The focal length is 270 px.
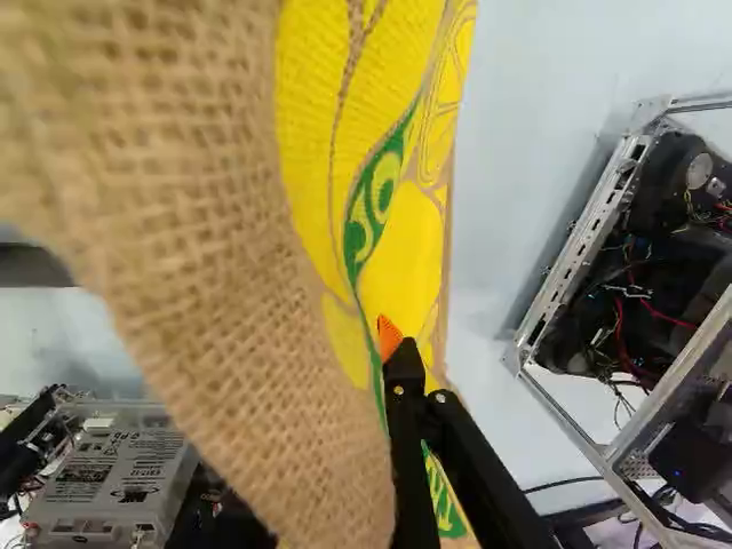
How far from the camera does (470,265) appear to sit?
576mm

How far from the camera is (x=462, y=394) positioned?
718 mm

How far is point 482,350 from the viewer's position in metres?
0.671

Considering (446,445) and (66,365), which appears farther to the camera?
(66,365)

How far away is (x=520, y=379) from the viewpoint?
562mm

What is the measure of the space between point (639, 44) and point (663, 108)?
16.0 cm

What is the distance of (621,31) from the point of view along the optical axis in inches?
17.68

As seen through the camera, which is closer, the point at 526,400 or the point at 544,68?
the point at 544,68

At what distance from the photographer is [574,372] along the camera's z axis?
552mm

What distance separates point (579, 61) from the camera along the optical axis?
45.9 centimetres

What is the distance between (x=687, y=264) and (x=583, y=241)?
0.483ft

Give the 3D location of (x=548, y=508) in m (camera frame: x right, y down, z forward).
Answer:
(0.670, 0.874, 1.047)

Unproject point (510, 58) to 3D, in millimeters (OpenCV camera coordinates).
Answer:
(218, -368, 441)

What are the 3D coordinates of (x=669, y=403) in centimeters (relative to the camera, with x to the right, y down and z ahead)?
(37.5, 15.2, 33.9)

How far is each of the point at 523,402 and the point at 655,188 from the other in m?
0.594

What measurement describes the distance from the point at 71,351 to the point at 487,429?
38.69 inches

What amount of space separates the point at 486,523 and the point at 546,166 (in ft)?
1.979

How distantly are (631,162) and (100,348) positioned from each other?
1000 millimetres

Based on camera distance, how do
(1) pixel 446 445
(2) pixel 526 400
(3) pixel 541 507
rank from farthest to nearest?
(3) pixel 541 507 → (2) pixel 526 400 → (1) pixel 446 445

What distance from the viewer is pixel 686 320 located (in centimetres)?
39.6

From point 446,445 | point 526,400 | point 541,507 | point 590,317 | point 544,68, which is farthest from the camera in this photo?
point 541,507

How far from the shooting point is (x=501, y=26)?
420mm

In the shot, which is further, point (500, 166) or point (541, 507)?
point (541, 507)
